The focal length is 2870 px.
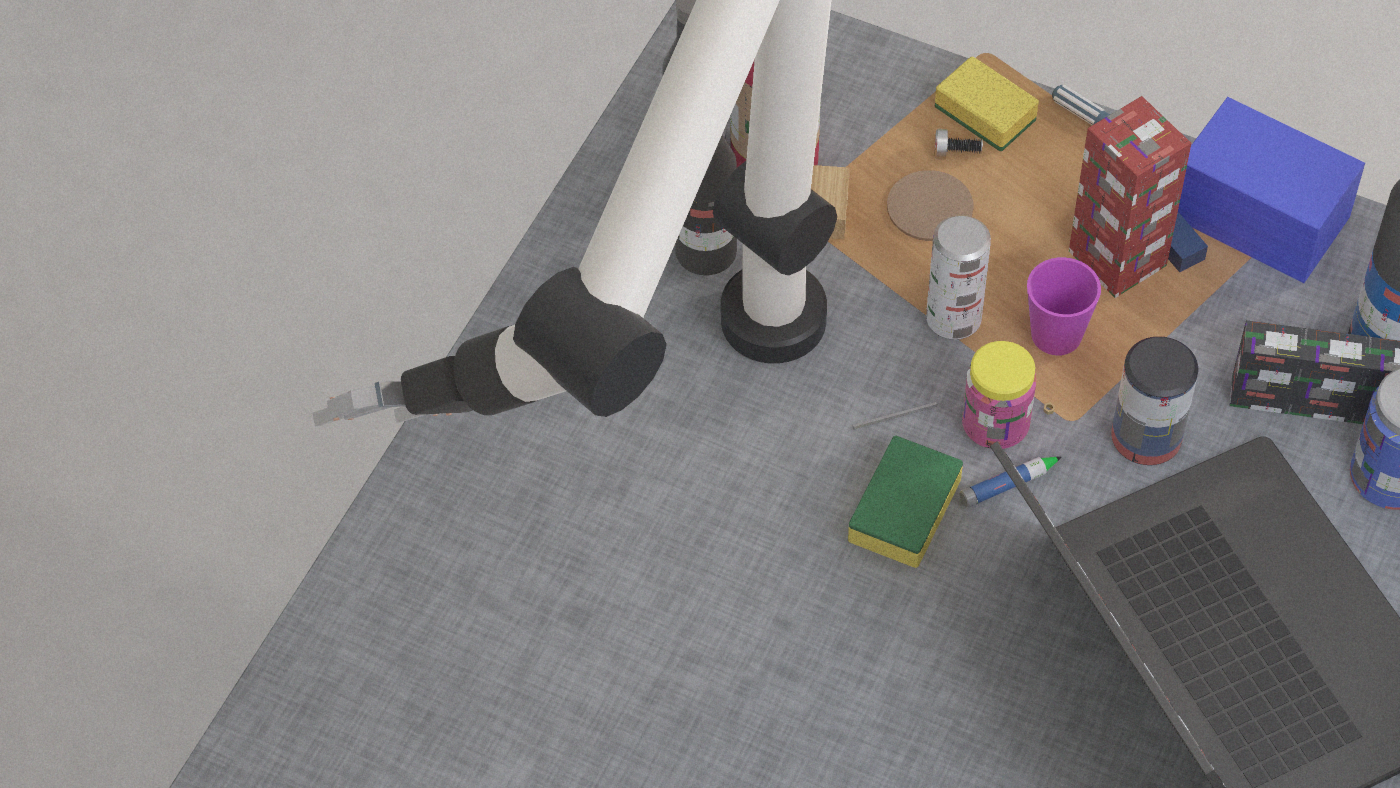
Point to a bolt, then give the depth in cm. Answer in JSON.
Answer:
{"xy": [953, 144], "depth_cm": 285.1}

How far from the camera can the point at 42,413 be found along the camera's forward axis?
3452 millimetres

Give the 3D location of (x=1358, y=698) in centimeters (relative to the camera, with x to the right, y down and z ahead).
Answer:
(57.6, 26.6, 251.3)

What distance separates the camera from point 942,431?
8.818 ft

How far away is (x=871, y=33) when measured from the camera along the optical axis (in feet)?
9.714

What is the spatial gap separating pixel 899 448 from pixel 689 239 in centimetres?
29.8

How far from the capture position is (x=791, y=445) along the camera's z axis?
2681 mm

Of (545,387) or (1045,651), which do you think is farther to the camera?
(1045,651)

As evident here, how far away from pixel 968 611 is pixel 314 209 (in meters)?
1.337

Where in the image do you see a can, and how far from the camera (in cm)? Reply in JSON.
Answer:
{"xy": [1154, 400], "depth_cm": 257.1}

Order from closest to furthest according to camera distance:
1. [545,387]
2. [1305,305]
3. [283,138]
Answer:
1. [545,387]
2. [1305,305]
3. [283,138]

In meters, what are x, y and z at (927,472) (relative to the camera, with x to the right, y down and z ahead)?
(0.208, 0.072, 2.625)

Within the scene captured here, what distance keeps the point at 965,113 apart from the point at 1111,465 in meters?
0.419

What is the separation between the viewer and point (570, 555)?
2.618m

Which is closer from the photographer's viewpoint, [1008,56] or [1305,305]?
[1305,305]

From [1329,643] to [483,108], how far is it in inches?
60.95

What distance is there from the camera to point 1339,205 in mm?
2737

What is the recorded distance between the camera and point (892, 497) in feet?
8.566

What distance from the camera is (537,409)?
270.8 centimetres
